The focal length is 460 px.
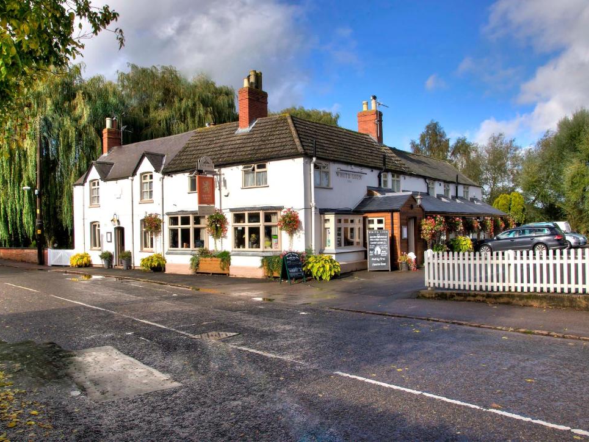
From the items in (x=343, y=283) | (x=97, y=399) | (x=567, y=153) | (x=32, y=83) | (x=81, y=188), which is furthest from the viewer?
(x=567, y=153)

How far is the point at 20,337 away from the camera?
9525 millimetres

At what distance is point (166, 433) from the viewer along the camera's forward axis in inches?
189

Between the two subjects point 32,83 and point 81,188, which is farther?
point 81,188

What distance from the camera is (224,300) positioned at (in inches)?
586

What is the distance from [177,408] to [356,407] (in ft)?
6.87

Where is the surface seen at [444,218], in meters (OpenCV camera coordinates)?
(8.24, -0.12, 25.41)

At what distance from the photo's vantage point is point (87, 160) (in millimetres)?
32415

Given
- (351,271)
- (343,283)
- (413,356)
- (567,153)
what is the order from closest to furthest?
(413,356), (343,283), (351,271), (567,153)

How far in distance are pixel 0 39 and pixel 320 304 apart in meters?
9.76

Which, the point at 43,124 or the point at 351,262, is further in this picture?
the point at 43,124

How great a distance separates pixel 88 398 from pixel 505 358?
609 cm

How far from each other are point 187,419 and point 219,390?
3.13 ft

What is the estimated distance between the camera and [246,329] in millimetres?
9879

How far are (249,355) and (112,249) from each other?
2352cm

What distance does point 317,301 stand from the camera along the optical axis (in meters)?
13.9

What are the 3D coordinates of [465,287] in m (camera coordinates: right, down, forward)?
(4.94, 1.91, 13.33)

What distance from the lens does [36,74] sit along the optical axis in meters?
9.14

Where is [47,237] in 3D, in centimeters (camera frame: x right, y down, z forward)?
(-1800, 118, 3402)

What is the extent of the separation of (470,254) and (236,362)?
8576mm

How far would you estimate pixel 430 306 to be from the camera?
12.2m

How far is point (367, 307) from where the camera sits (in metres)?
12.6

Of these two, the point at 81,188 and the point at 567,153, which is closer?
the point at 81,188
